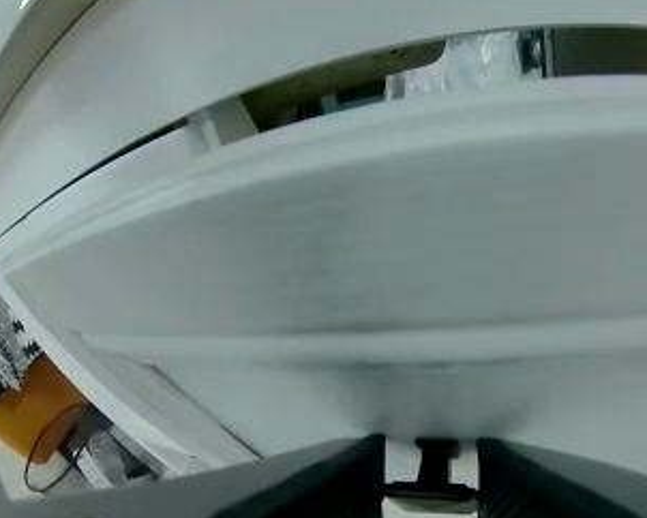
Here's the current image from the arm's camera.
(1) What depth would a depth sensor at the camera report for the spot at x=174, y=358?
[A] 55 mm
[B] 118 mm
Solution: B
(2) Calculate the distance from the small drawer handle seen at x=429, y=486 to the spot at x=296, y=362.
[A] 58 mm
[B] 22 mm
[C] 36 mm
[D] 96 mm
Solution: A
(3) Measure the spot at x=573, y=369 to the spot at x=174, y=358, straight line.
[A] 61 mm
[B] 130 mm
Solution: B
